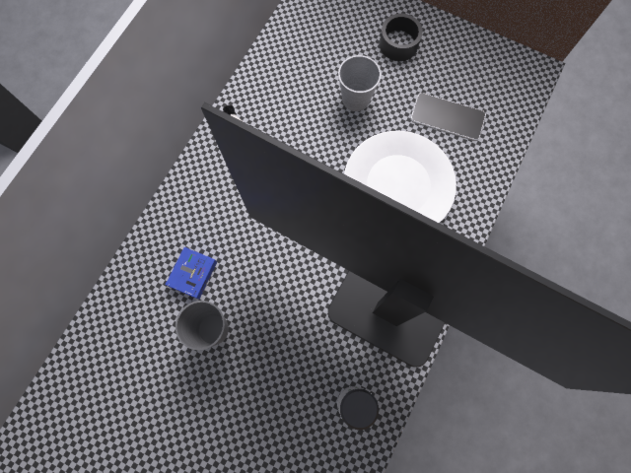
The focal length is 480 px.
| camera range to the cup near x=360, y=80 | 107.3 centimeters |
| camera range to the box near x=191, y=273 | 96.0 centimeters |
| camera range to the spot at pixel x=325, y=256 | 83.8 centimeters |
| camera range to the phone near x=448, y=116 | 107.1 centimeters |
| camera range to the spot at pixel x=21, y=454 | 89.9 centimeters |
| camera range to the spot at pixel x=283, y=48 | 112.9 centimeters |
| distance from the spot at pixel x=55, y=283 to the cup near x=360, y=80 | 78.3 centimeters |
